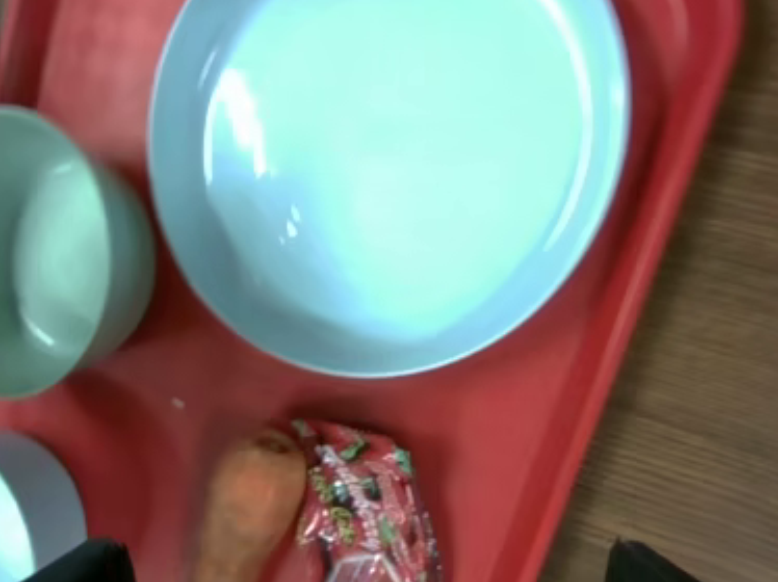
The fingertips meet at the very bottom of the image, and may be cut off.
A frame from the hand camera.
Q1. Please give the horizontal and the vertical move that line up the jaws with the plate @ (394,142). Answer in a sentence.
A1. To line the gripper up with the plate, it should move 11mm to the right and 26mm up.

Q2. How far forward is the plate, measured from the fingertips along where the gripper points? Answer in a sentence.
A2. The axial distance from the jaws to the plate is 199mm.

Q3. Report fingertip-to-wrapper range. Tell me briefly.
A3. The distance separating the wrapper from the fingertips is 180mm.

